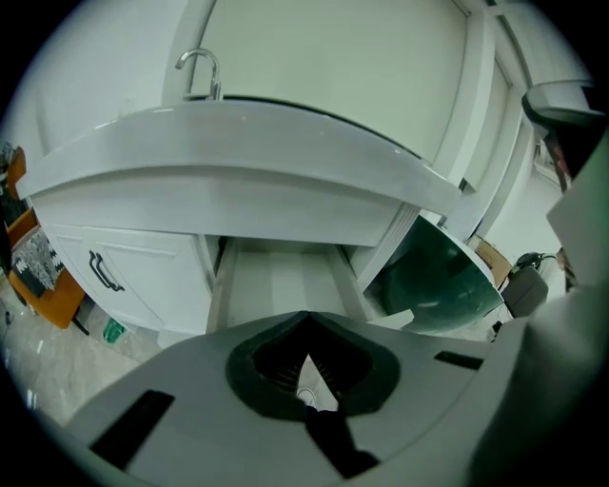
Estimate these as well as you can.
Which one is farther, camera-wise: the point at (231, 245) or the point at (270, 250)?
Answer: the point at (270, 250)
